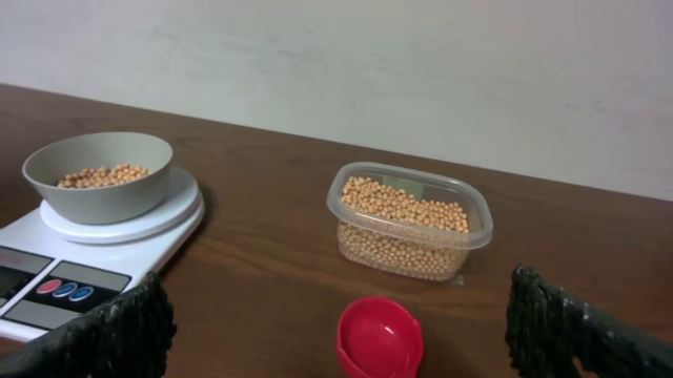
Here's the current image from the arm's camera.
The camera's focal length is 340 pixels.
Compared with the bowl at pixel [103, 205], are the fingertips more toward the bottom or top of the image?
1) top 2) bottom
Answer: 2) bottom
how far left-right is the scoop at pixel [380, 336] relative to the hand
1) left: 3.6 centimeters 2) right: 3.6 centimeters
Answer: 2) right: 3.6 centimeters
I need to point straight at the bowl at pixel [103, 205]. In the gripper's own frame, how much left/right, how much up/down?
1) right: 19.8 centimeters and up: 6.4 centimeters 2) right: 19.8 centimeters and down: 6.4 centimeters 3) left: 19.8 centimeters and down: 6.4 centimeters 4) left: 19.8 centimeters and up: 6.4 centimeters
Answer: 3) left: 19.8 centimeters and down: 6.4 centimeters
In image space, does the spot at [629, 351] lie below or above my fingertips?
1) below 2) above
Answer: 1) below
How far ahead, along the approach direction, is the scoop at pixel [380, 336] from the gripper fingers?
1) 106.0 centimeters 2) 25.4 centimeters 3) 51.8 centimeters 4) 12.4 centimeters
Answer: 4) 12.4 centimeters
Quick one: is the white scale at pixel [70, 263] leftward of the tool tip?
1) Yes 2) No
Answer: 1) Yes
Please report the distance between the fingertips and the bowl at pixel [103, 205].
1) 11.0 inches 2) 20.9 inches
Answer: 1) 11.0 inches
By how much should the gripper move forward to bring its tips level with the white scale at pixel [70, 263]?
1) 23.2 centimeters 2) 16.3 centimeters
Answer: 2) 16.3 centimeters
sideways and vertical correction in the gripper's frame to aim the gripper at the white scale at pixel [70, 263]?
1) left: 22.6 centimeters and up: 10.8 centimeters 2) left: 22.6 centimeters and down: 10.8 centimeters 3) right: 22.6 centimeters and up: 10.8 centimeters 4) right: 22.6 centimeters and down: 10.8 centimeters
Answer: 2) left: 22.6 centimeters and down: 10.8 centimeters
